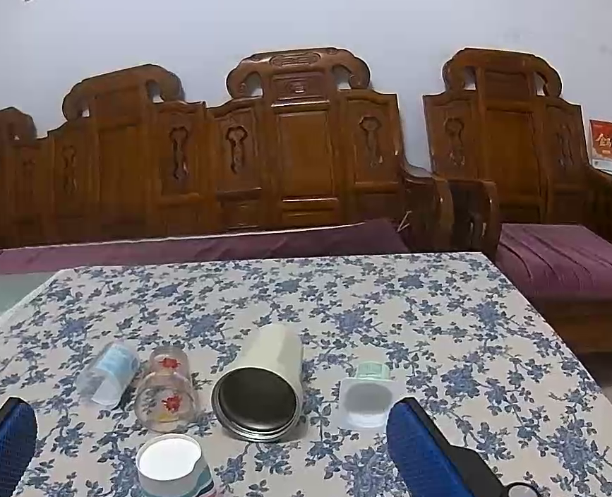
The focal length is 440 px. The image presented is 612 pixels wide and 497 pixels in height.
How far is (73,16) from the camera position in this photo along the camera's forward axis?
145.1 cm

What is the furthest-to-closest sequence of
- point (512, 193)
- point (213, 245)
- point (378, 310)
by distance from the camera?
point (512, 193)
point (213, 245)
point (378, 310)

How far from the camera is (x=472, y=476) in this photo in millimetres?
80

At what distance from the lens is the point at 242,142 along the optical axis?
5.070ft

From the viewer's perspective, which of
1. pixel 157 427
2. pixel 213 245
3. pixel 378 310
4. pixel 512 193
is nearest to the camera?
pixel 157 427

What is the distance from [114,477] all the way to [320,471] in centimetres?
20.5

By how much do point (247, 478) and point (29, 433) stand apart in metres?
0.33

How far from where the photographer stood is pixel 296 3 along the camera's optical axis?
4.763ft

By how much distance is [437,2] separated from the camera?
142.9cm

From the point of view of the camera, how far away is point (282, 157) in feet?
5.07

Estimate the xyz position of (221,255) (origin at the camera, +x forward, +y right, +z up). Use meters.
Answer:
(1.312, -0.258, -0.022)

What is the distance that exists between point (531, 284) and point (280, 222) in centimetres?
89.0

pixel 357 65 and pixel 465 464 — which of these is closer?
pixel 465 464

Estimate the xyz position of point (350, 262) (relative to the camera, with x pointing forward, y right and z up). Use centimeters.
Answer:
(88.8, 9.1, -2.9)

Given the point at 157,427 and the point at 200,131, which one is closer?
the point at 157,427

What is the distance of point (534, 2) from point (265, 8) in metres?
1.10

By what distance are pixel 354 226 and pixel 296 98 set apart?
0.50m

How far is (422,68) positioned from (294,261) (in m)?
1.04

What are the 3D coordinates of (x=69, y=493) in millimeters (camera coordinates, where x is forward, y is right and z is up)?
(326, -220, -239)

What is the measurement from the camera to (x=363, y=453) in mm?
397

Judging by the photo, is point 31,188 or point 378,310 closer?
point 378,310

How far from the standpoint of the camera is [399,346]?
58.6cm

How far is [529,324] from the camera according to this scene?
2.027 feet
